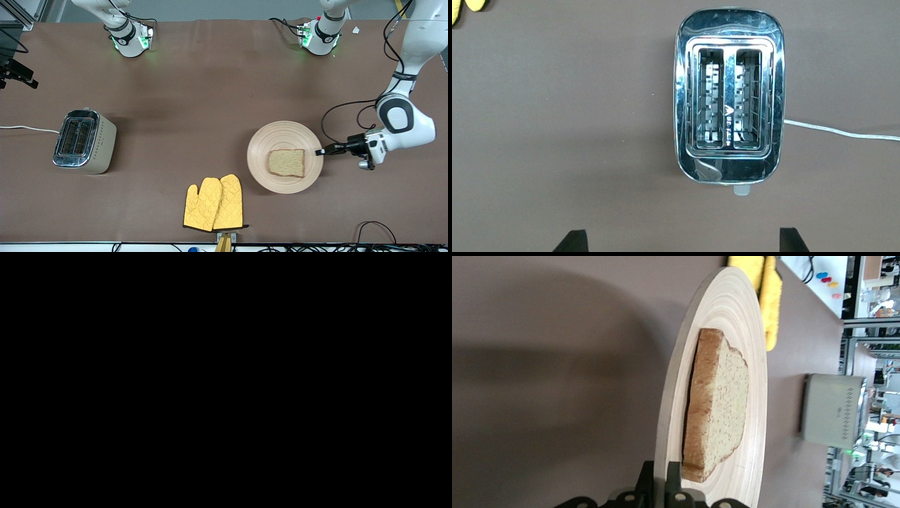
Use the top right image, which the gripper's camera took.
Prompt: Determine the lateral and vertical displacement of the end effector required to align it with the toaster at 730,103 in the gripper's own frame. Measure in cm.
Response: right by 4.8 cm, up by 4.3 cm

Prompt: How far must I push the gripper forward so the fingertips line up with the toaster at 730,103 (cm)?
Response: 29.7 cm

